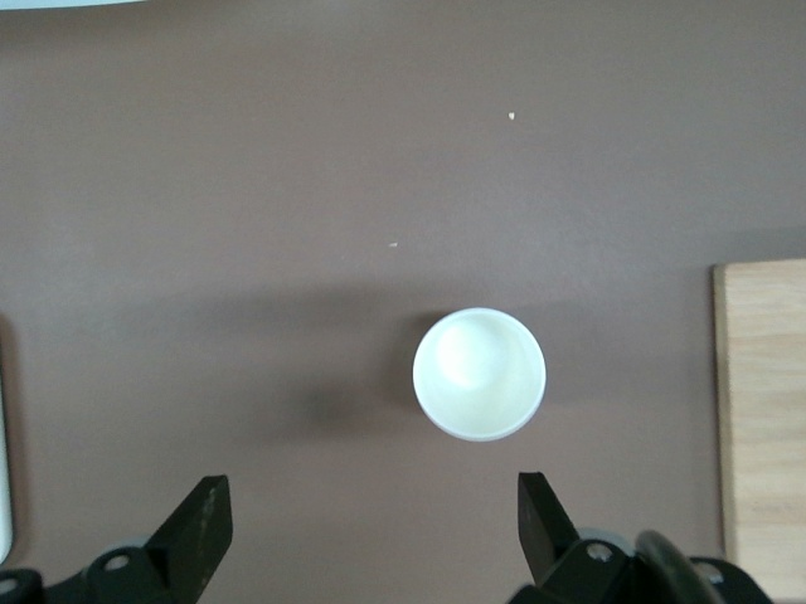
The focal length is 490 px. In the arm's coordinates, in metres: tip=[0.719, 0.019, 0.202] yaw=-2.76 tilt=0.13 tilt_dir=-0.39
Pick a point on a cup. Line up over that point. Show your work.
Cup: pixel (480, 374)
Spot straight below the gripper: (414, 375)
Offset right in the picture ≈ 0.048 m
Offset up in the picture ≈ 0.004 m
Picture right, in the arm's axes = (cos(yaw), sin(yaw)) = (cos(-2.76), sin(-2.76)) = (-0.928, -0.372)
Picture up, in the arm's axes = (-sin(yaw), cos(yaw)) = (0.372, -0.928)
Move = offset right × picture right + offset up × picture up = 0.048 × (-0.928, -0.372) + 0.004 × (0.372, -0.928) = (-0.043, -0.022) m
Goal = tip + move = (0.719, 0.019) + (-0.043, -0.022) = (0.676, -0.003) m
Distance to move = √((-0.043)² + (-0.022)²) = 0.048 m
Lined up before moving (within 0.02 m)? 0.048 ≥ 0.02, so no
